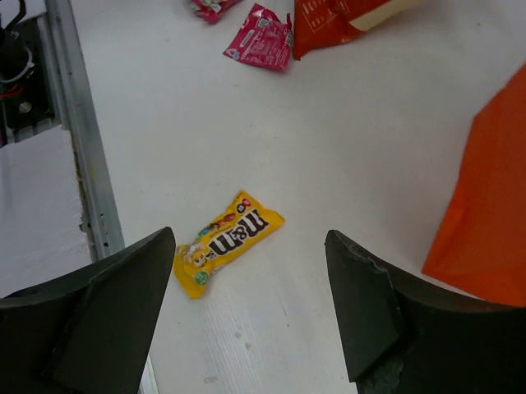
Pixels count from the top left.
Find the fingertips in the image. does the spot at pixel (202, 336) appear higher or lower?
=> lower
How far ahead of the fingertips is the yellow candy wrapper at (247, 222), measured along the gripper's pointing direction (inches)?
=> 5.0 in
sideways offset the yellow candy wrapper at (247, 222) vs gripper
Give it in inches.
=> left 0.5 in
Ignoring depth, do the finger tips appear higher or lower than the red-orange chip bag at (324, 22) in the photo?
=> lower
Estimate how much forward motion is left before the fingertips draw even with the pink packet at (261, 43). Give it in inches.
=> 14.6 in
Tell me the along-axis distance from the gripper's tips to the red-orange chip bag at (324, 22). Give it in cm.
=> 36.4 cm
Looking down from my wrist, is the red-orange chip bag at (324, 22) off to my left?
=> no
